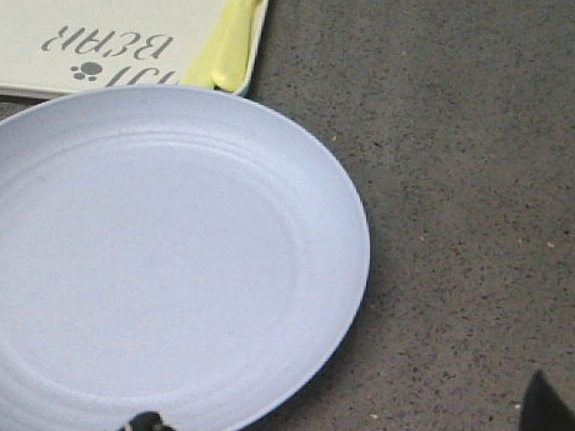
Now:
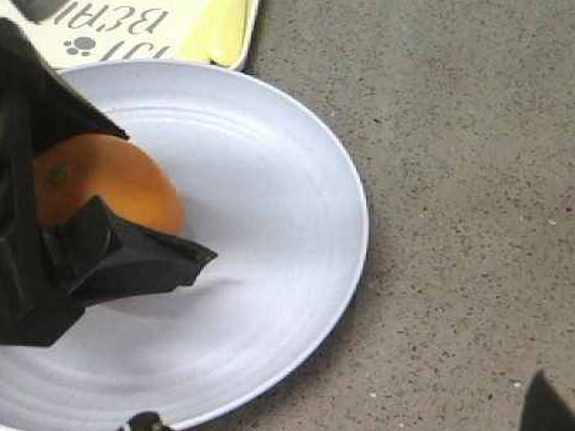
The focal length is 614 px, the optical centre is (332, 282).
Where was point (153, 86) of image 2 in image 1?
[158, 111]
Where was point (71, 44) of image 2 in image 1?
[78, 69]
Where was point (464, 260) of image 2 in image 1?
[464, 282]
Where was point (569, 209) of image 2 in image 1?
[567, 231]
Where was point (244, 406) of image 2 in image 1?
[246, 427]
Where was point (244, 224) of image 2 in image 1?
[247, 246]
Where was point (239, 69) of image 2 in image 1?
[242, 94]
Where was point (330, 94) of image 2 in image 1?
[332, 118]
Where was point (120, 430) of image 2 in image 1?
on the gripper
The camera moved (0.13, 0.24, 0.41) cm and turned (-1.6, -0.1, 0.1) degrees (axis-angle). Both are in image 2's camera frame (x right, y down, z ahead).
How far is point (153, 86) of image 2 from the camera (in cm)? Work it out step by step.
Same point in image 1: (158, 111)
Lens distortion: small
Without the rotation = (158, 111) rotated by (1.6, 0.1, -0.1) degrees = (157, 93)
Disparity in y = 93 − 86 = 7 px, too small to triangulate
Depth by eye ≈ 35.3 cm
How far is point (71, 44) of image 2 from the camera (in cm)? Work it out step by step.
Same point in image 1: (78, 69)
Lens distortion: small
Without the rotation = (78, 69) rotated by (1.6, 0.1, -0.1) degrees = (76, 50)
Disparity in y = 50 − 44 = 6 px, too small to triangulate
Depth by eye ≈ 40.0 cm
